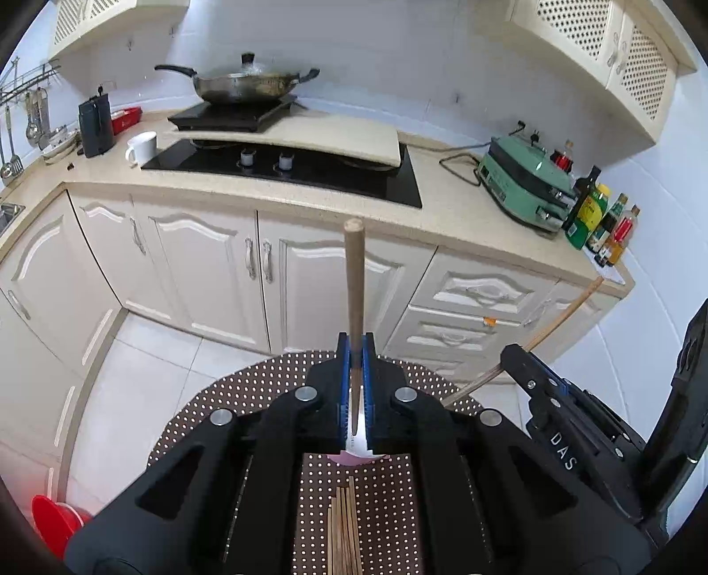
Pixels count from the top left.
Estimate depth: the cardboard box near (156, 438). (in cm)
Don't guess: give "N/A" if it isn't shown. N/A
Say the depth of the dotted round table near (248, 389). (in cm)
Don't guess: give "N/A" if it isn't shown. Approx. 33.5 centimetres
